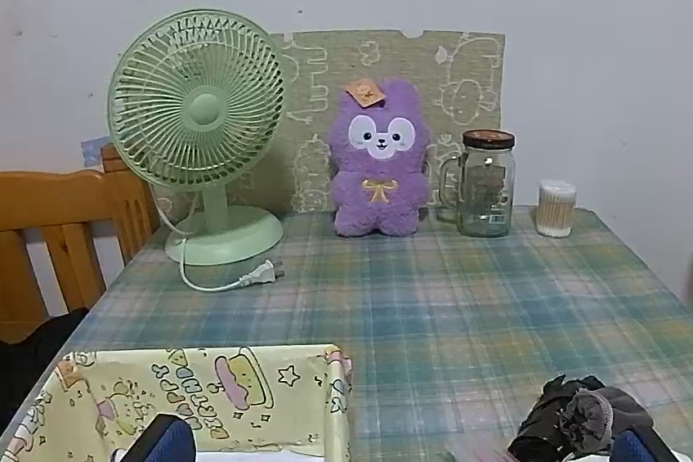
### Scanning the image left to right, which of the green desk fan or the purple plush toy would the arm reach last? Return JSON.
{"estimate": "the purple plush toy"}

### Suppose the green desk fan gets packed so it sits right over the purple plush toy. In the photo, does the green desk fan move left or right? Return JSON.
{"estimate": "right"}

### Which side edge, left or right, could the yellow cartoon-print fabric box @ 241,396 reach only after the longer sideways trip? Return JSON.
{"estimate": "right"}

